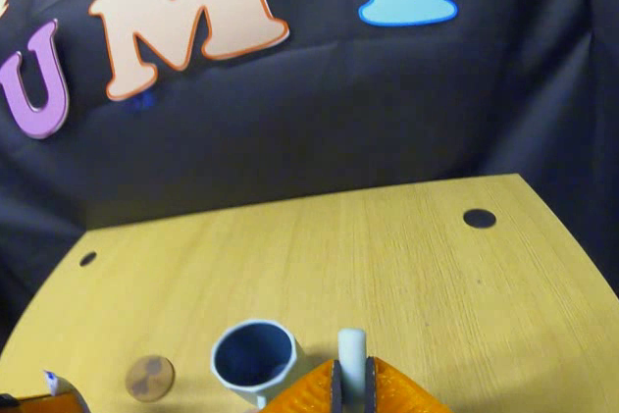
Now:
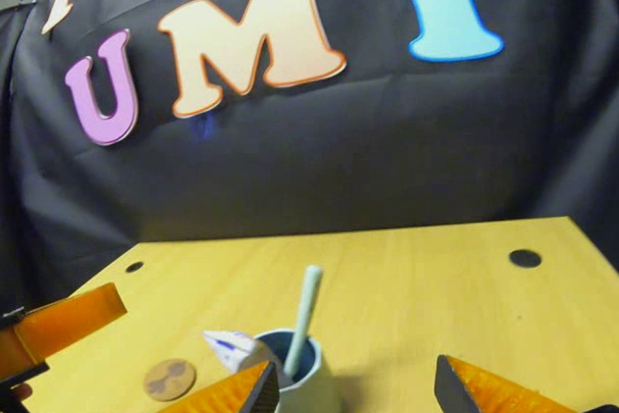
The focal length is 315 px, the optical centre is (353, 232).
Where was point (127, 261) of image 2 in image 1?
[79, 253]
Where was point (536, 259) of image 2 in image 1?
[490, 219]
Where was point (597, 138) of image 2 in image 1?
[549, 101]
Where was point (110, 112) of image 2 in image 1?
[41, 104]
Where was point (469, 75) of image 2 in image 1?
[421, 39]
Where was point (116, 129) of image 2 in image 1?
[49, 121]
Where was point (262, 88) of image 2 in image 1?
[200, 62]
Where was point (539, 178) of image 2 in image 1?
[490, 135]
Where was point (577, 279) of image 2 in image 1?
[532, 239]
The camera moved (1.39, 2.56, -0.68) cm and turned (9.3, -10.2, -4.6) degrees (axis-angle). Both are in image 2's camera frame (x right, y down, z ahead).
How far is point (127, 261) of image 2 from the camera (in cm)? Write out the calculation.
Match in image 1: (79, 253)
Lens distortion: too large to triangulate
Depth by eye ≈ 67.4 cm
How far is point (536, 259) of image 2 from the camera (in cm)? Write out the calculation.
Match in image 1: (490, 219)
Lens distortion: too large to triangulate
Depth by eye ≈ 40.5 cm
